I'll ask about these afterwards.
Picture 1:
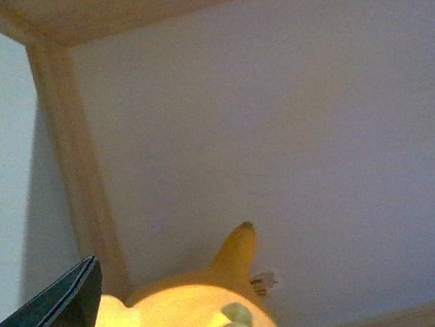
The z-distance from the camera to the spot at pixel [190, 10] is 44.8 cm.
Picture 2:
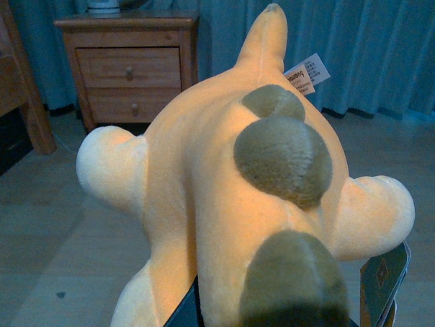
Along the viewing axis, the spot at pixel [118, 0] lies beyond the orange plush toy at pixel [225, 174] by 123.1 cm.
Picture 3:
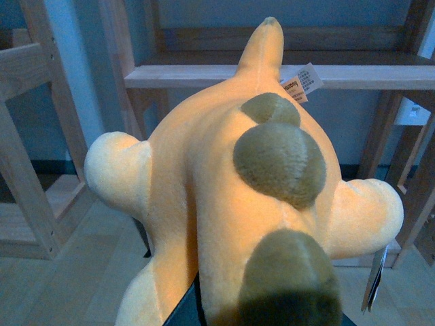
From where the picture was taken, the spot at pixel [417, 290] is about 66.7 cm away.
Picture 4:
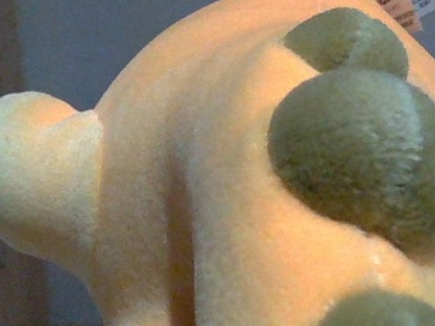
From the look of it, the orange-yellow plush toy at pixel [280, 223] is 6.6 cm from the camera.
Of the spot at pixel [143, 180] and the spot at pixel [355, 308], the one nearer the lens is the spot at pixel [355, 308].
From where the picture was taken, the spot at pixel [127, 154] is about 12.3 cm away.
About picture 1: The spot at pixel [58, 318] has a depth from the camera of 7.9 cm.
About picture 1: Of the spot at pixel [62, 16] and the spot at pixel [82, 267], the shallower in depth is the spot at pixel [82, 267].
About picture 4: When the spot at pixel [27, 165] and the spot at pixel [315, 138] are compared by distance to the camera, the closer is the spot at pixel [315, 138].
